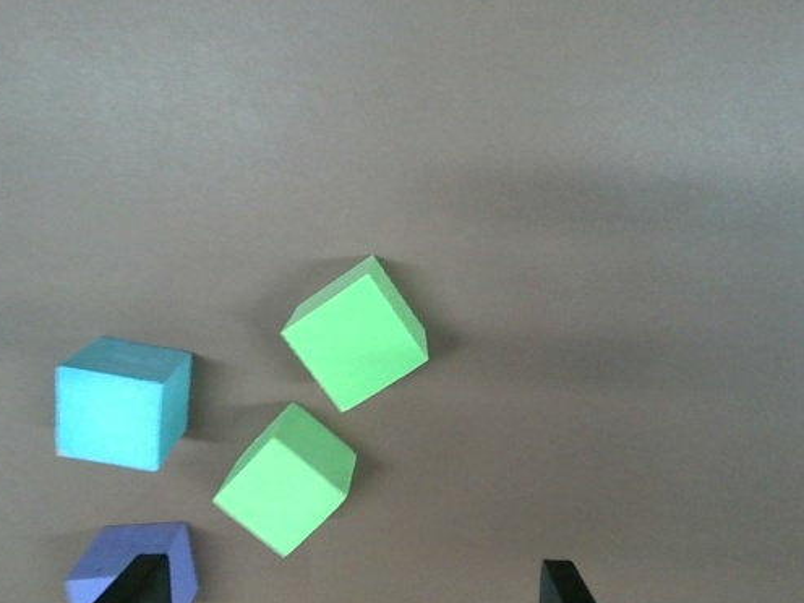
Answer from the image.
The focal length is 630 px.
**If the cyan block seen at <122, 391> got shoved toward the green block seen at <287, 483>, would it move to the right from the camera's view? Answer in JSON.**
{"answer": "yes"}

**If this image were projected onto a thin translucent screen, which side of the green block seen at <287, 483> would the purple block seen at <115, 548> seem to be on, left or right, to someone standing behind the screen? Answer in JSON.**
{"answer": "right"}

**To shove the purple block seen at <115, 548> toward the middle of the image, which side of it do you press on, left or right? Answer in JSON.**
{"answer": "left"}

